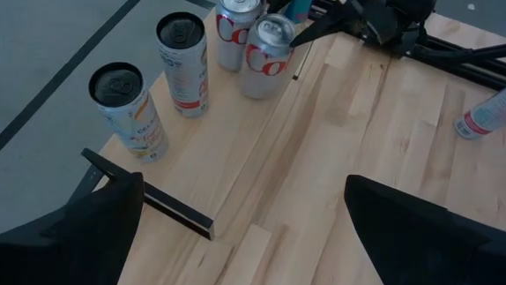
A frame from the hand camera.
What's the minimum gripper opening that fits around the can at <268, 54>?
2.4 in
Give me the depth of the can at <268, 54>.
14.6 in
